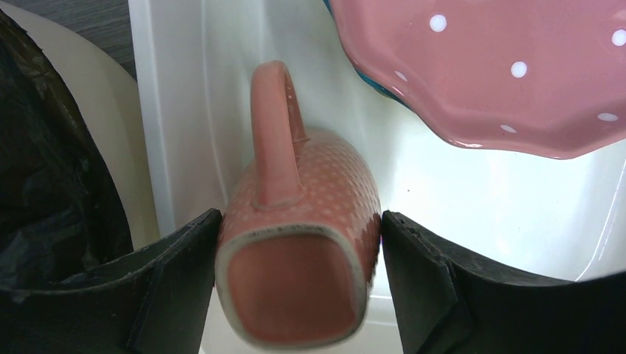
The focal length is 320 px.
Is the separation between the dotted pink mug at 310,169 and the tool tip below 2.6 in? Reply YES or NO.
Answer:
YES
